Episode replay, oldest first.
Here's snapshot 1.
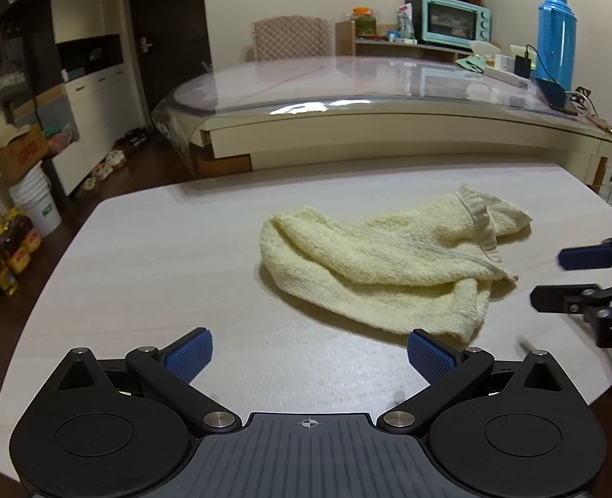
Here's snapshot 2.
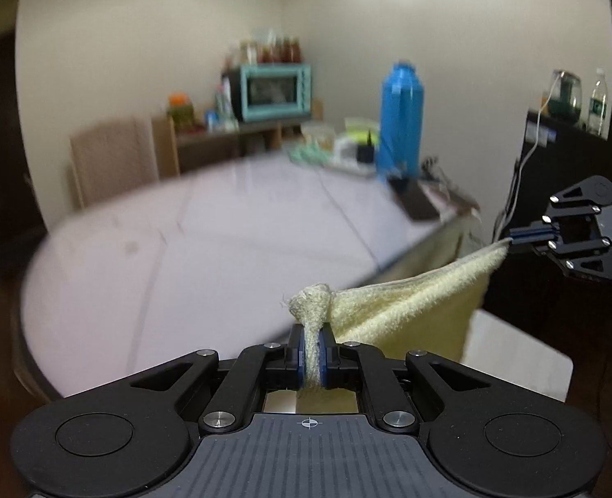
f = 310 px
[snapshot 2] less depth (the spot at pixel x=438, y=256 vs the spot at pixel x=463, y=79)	spot at pixel x=438, y=256
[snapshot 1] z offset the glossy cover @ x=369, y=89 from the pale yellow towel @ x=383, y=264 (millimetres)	174
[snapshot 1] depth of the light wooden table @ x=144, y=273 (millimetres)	257
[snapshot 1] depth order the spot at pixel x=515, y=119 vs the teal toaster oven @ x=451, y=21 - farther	teal toaster oven @ x=451, y=21
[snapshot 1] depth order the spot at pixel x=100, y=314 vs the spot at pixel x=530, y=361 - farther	spot at pixel x=100, y=314
